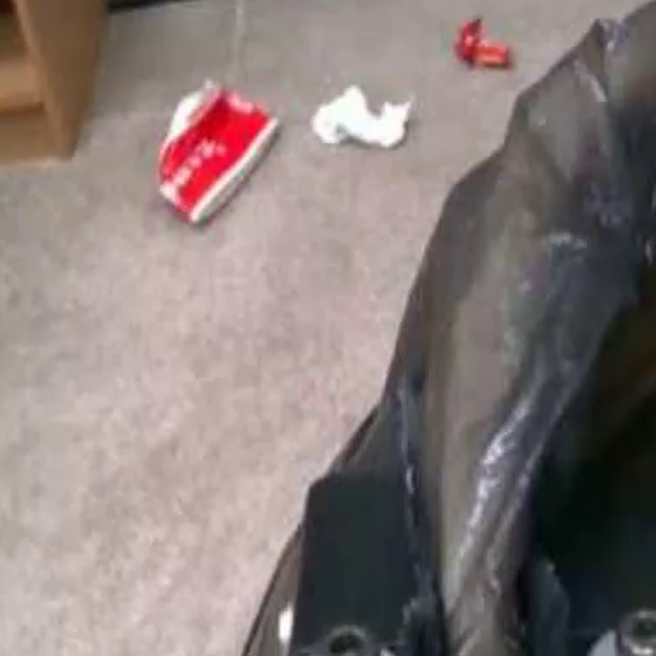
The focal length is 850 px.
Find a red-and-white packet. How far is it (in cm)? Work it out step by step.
Position in the image: (222, 131)
Edge pixels: (168, 201), (243, 98)
Size in the image = sqrt((243 - 168)^2 + (201 - 98)^2) = 127 px
Real size ≈ 14.6 cm
Distance = focal length * real size / size in the image = 850 * 14.6 / 127 = 97.7 cm
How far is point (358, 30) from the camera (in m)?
1.144
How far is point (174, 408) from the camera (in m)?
0.757
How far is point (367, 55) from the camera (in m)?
1.097
